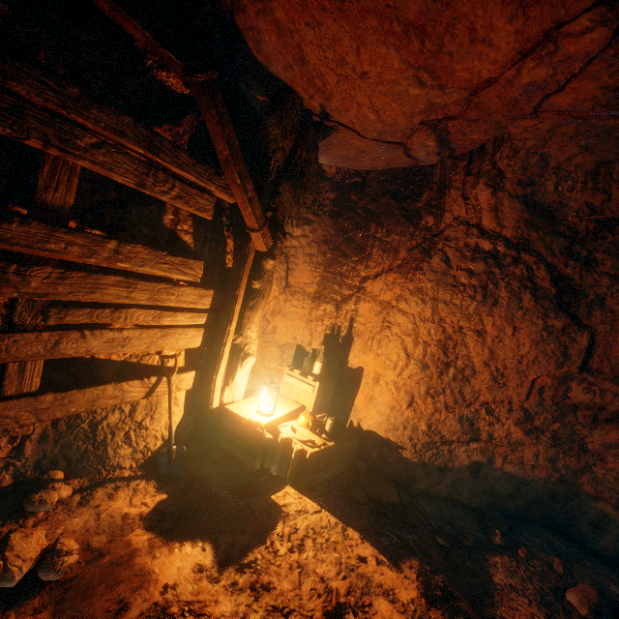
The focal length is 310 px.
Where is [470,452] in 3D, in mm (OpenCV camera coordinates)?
(2248, 1991, 4320)

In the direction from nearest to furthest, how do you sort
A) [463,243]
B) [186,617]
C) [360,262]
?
[186,617]
[463,243]
[360,262]

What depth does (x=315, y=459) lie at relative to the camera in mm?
3619

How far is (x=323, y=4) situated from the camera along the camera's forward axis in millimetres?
2412

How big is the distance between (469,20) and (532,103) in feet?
3.49

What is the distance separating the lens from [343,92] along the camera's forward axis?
3.31 meters

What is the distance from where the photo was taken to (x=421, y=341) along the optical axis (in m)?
4.51

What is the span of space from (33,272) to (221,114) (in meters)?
1.97

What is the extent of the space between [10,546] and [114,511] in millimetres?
733

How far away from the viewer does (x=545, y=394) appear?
4035 mm

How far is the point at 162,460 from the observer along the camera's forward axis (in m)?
3.31

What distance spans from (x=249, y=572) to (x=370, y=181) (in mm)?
5271

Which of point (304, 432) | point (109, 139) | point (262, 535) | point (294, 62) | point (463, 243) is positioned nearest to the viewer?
point (109, 139)

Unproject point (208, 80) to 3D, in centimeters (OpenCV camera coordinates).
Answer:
(-84, -191, 258)

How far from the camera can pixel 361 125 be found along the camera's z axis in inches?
153

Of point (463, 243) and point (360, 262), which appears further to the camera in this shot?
point (360, 262)

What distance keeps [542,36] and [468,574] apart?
4722 millimetres

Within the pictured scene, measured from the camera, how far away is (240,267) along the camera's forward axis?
12.5 ft

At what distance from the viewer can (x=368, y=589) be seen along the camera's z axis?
100 inches

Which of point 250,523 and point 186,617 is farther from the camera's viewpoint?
point 250,523

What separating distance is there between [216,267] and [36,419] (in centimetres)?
224

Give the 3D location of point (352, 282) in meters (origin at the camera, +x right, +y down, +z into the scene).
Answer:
(0.75, -0.46, 5.37)
